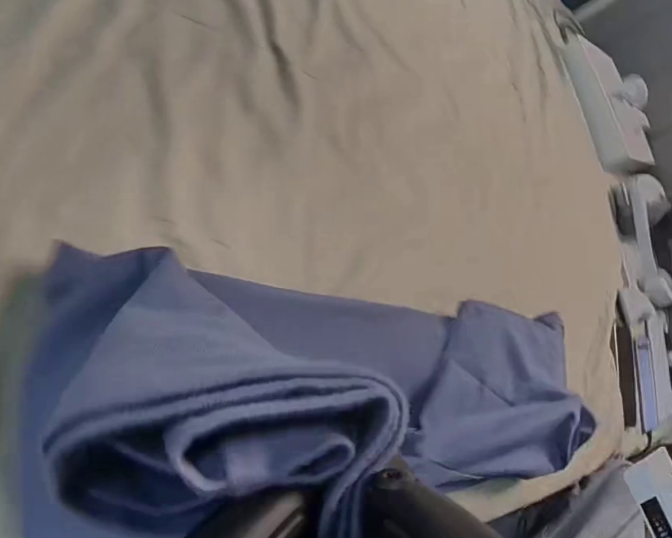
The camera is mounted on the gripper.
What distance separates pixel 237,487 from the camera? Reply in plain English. The distance between the lens and pixel 237,487 is 8.5 cm.
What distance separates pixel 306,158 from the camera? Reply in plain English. The distance between the lens and pixel 306,158 is 35.1 cm.
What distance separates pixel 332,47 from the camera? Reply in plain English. The distance between the lens and pixel 332,47 is 40.5 cm.
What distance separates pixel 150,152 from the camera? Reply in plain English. The distance between the lens and pixel 150,152 is 27.3 cm.
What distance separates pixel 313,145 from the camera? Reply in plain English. The distance between the lens and pixel 313,145 is 35.9 cm.
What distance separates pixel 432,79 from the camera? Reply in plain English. The distance between the lens and pixel 432,79 is 49.7 cm.
